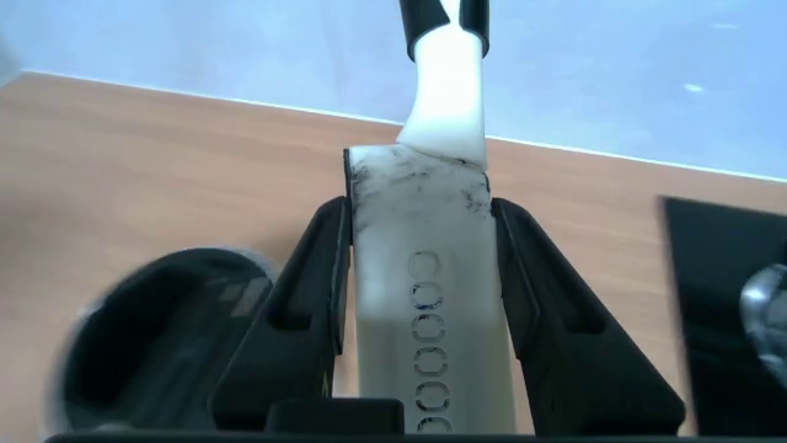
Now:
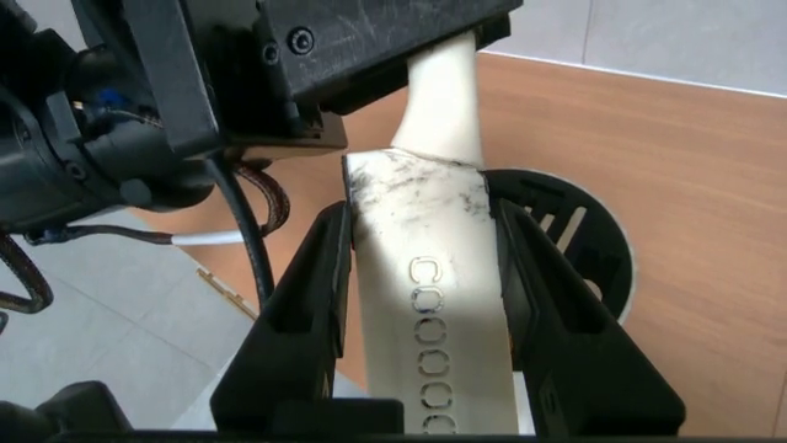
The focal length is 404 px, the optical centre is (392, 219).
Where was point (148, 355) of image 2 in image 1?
out of view
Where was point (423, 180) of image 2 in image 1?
moved
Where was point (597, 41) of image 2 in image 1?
[357, 94]
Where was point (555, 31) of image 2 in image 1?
[322, 84]
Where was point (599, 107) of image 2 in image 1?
hidden
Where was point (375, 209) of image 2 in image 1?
moved
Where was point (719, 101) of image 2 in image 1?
hidden
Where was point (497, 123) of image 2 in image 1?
[281, 170]
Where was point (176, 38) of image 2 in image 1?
out of view
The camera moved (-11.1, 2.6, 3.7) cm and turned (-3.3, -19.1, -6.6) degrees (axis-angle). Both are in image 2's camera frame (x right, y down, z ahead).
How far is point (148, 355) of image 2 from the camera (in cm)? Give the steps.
Match in image 1: out of view, so can't triangulate
Depth ≈ 105.9 cm
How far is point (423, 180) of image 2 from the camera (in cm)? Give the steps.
Match in image 1: it moved, so can't triangulate
Depth ≈ 12.2 cm
